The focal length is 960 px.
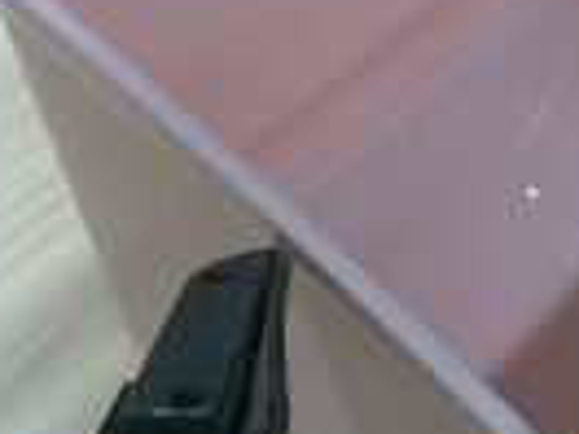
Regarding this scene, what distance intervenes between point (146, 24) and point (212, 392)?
5.75 inches

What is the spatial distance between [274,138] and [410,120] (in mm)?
39

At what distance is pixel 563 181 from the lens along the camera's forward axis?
25.2 cm

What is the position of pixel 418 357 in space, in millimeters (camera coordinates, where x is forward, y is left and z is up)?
(88, -12, -13)

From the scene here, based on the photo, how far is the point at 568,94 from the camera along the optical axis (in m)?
0.269

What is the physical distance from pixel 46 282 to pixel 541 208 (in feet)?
0.421

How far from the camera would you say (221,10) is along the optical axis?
0.723ft

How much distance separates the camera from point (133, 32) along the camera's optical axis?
206 millimetres

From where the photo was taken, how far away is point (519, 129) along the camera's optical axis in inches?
10.33

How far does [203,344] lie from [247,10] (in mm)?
155

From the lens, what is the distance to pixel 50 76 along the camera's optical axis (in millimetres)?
142

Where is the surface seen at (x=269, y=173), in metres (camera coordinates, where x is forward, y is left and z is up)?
(0.253, 0.004, 0.011)

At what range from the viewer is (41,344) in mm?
233

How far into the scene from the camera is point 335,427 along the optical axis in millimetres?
133

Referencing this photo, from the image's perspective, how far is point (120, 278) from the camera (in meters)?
0.194

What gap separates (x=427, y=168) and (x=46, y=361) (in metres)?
0.109

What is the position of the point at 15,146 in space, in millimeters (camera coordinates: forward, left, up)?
(265, 73, 19)
